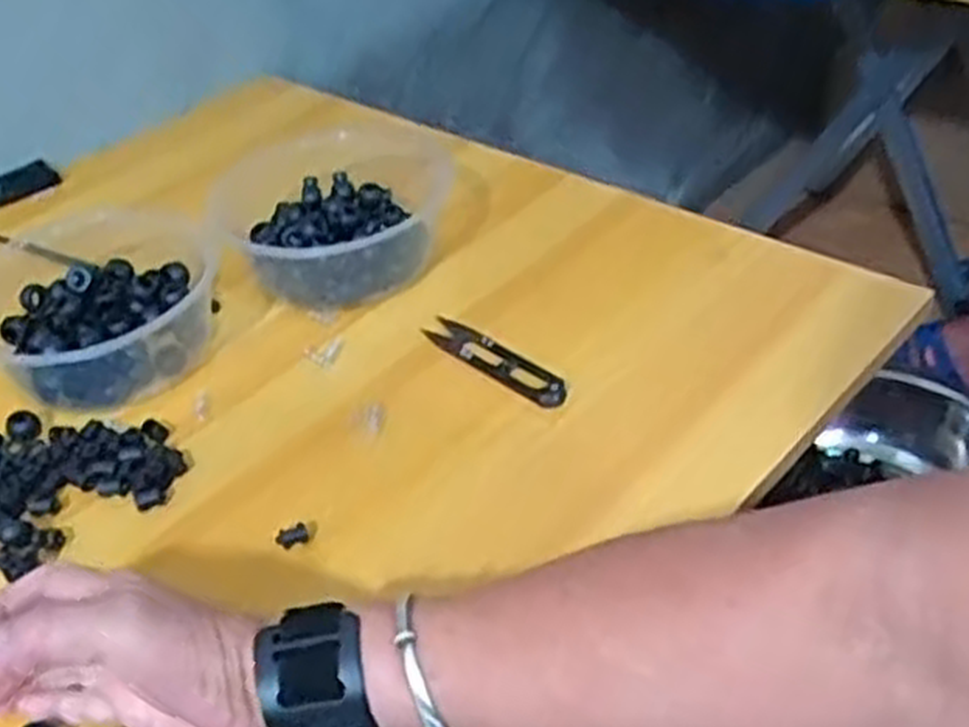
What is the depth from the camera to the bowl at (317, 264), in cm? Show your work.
Edge pixels: (208, 204), (444, 204)
Real size parallel to the image plane ≈ 14.1 cm
Apparent size = 444 - 208 = 236 px
Focal length ≈ 1010 px
Depth = focal length × real size / apparent size = 1010 × 14.1 / 236 = 60.3 cm
